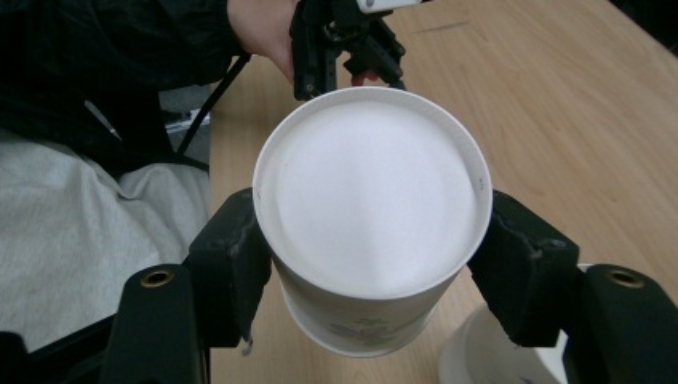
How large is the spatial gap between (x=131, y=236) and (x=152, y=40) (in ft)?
0.631

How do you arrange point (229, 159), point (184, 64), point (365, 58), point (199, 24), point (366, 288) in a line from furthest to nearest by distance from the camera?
point (229, 159) → point (184, 64) → point (199, 24) → point (365, 58) → point (366, 288)

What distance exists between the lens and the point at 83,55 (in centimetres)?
34.8

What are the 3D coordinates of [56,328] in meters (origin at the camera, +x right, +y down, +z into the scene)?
(-0.222, 0.108, 0.272)

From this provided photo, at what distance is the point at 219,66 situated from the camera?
1.214 ft

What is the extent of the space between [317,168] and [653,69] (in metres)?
0.543

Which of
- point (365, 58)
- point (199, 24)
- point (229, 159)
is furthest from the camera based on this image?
point (229, 159)

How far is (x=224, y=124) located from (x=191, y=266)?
0.425 m

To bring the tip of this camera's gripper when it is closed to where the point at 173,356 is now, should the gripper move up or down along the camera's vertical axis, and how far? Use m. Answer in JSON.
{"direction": "down", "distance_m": 0.018}

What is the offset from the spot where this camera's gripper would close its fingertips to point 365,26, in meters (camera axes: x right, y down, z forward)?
(0.014, -0.148, 0.185)

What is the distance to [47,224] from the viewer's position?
0.296 m

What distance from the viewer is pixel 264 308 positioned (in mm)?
329

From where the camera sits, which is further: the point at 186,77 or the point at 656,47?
the point at 656,47

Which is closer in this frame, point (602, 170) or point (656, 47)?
point (602, 170)

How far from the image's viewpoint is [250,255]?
7.7 cm

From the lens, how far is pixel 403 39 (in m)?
0.514

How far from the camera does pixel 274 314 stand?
32.4 cm

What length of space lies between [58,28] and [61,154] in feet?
0.400

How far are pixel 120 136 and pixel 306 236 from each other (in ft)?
1.823

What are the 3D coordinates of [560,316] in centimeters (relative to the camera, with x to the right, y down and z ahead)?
(4.7, 2.6, 7.3)

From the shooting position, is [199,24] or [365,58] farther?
[199,24]

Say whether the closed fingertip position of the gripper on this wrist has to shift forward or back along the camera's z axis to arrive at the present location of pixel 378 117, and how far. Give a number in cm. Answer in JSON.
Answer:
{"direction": "back", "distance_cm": 2.0}

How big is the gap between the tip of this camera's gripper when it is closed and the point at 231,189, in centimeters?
32.2

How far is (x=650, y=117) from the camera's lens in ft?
1.289

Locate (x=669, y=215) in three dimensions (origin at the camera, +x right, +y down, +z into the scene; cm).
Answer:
(31.8, 2.3, 33.2)

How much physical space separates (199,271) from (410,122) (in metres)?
0.062

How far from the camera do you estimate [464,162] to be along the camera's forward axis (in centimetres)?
8.8
